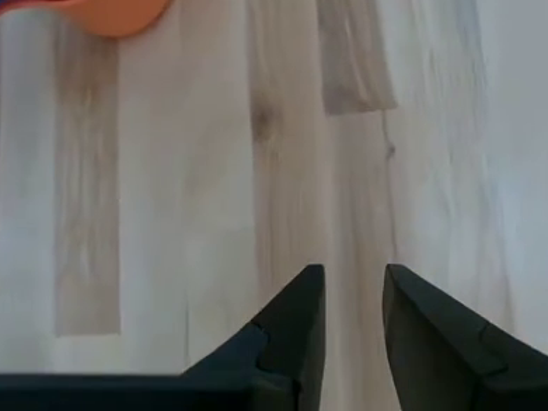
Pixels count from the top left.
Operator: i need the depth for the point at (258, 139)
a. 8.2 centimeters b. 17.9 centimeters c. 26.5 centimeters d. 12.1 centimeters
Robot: c.
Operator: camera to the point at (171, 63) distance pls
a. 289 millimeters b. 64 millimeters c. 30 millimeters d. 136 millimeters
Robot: a.
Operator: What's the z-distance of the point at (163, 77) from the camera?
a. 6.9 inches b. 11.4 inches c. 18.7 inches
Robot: b.
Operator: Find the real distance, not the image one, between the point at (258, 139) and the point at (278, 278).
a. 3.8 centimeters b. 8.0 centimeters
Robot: b.
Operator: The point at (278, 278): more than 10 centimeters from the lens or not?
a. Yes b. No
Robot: a.
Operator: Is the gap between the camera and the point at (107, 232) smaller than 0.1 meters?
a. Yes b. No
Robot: b.
